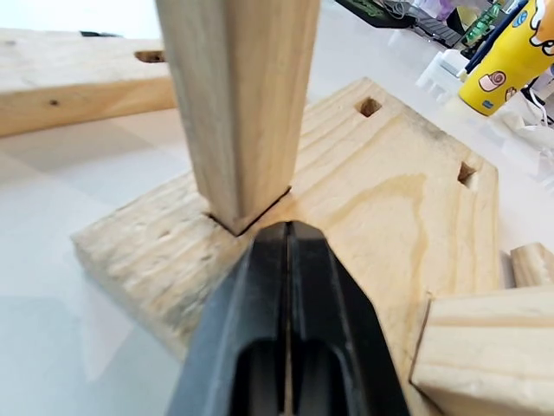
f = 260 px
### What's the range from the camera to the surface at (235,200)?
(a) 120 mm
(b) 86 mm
b

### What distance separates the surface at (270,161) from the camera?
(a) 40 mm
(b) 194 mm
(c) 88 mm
c

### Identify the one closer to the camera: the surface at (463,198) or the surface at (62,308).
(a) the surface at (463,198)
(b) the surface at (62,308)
b

